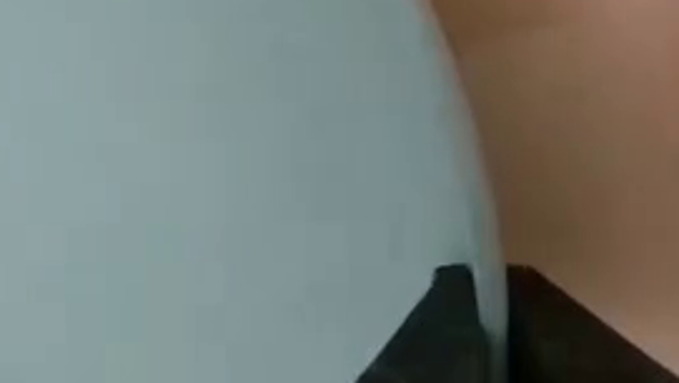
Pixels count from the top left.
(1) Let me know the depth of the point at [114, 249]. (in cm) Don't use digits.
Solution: fifteen centimetres
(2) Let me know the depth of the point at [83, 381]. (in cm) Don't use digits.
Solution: sixteen centimetres
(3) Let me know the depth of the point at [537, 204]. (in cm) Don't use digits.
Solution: eleven centimetres
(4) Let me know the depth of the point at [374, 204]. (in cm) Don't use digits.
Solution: twelve centimetres
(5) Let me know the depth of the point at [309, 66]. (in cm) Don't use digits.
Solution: eleven centimetres
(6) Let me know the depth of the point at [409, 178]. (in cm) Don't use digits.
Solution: eleven centimetres
